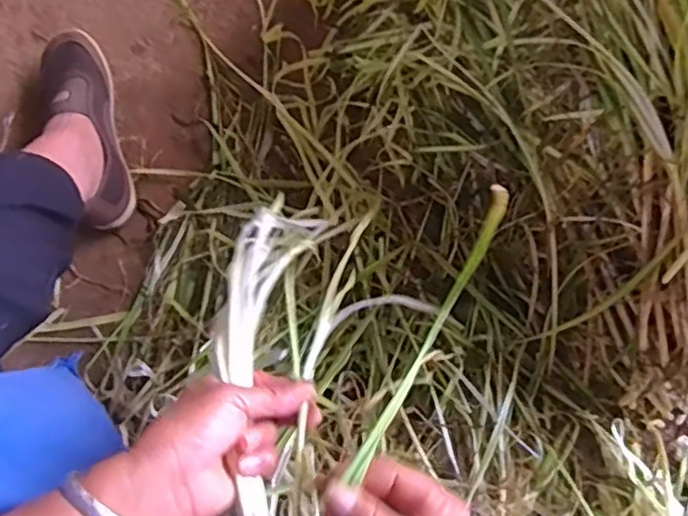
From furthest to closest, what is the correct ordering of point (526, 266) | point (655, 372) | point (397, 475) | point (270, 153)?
point (270, 153) > point (526, 266) > point (655, 372) > point (397, 475)

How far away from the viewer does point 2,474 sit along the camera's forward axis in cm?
37.9

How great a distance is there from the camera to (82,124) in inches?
27.84

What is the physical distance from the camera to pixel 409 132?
75.6 cm

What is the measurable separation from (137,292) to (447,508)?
0.467 meters

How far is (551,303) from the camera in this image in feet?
2.204

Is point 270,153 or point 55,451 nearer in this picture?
point 55,451

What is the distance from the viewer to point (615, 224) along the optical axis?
60.7cm

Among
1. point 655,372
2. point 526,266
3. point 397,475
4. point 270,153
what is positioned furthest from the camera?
point 270,153

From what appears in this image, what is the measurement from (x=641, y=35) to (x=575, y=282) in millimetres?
250

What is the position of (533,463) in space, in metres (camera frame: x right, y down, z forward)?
(0.194, 0.211, 0.667)

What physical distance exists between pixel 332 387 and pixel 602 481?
0.954 ft

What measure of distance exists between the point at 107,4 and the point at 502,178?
0.564m

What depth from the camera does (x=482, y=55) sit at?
641 mm

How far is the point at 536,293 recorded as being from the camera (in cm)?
69.2

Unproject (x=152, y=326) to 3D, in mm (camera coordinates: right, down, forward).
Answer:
(-212, 77, 723)

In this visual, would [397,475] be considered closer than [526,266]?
Yes

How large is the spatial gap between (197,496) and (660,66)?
0.452 metres

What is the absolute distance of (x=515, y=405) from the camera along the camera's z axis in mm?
687

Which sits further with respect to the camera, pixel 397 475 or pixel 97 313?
pixel 97 313

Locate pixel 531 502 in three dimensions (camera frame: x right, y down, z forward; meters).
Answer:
(0.186, 0.244, 0.647)

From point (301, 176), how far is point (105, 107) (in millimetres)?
246

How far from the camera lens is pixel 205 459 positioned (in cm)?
39.0
